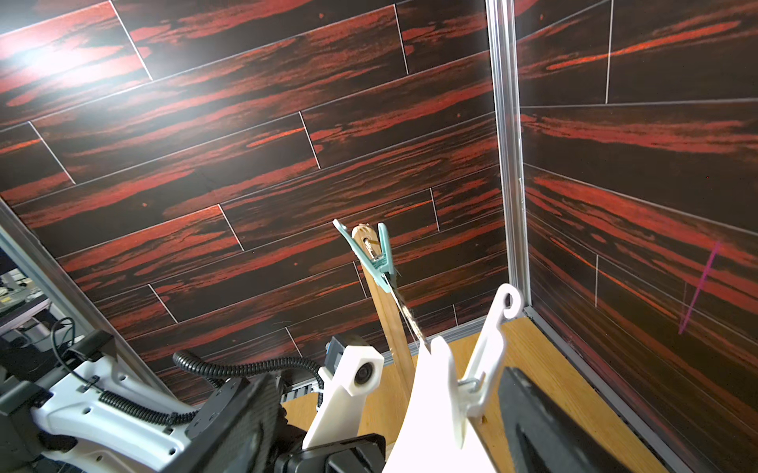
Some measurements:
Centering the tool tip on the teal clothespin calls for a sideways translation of 5mm left.
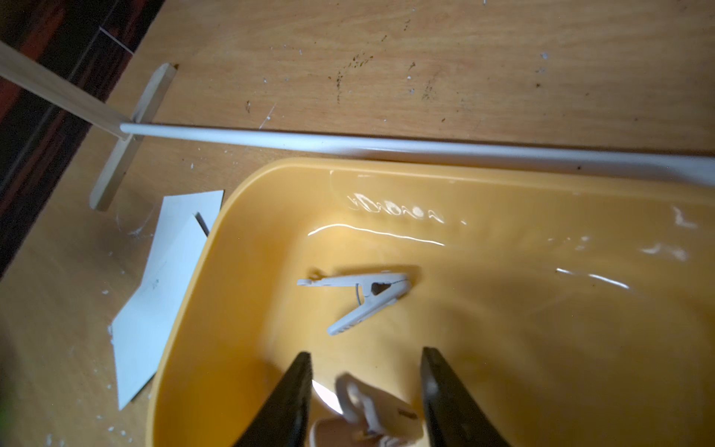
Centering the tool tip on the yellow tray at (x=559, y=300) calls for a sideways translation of 96mm right.
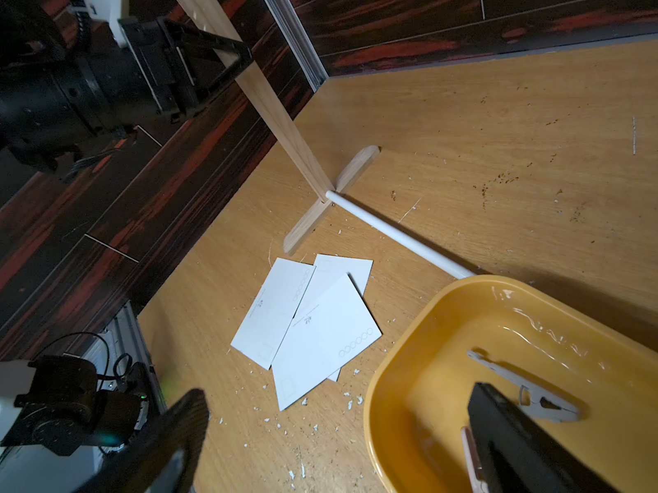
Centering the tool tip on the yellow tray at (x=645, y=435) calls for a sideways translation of 201mm right.
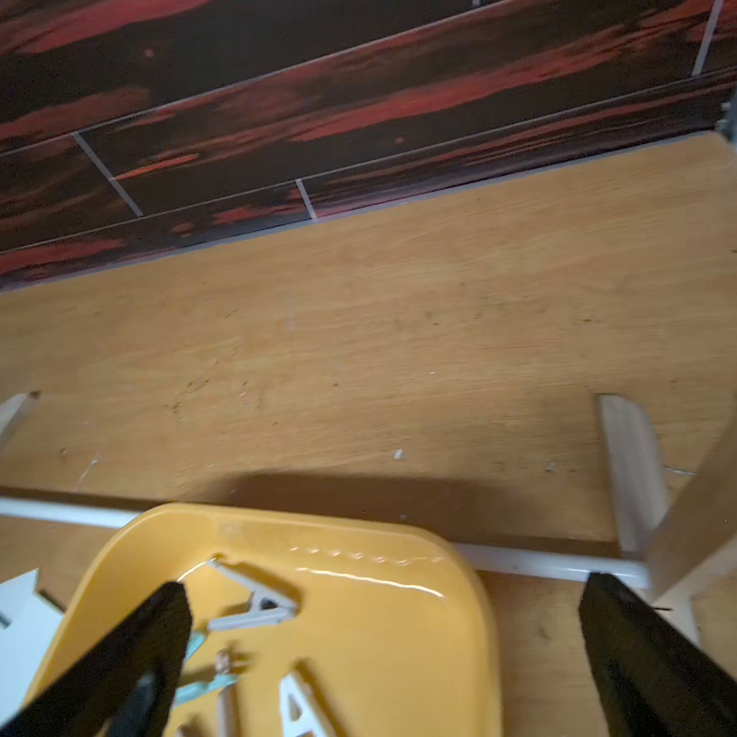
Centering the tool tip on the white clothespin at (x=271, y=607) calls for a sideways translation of 72mm left.
